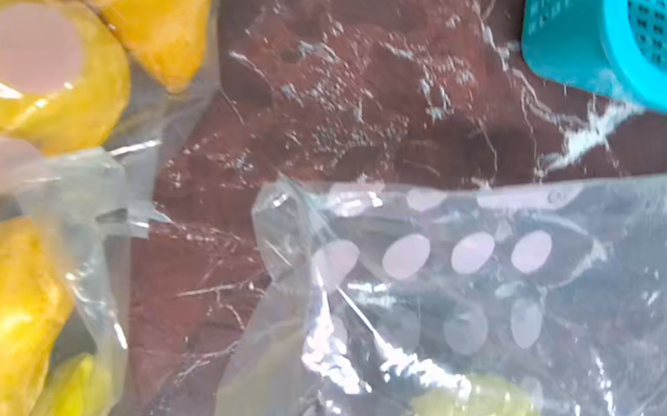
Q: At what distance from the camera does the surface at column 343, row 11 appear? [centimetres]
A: 26.9 cm
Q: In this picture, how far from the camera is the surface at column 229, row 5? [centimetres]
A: 25.3 cm
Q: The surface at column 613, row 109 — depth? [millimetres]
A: 324 mm
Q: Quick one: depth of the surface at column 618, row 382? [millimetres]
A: 328 mm
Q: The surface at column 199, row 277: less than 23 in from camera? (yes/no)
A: Yes
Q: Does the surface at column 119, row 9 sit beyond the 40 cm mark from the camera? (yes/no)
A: No
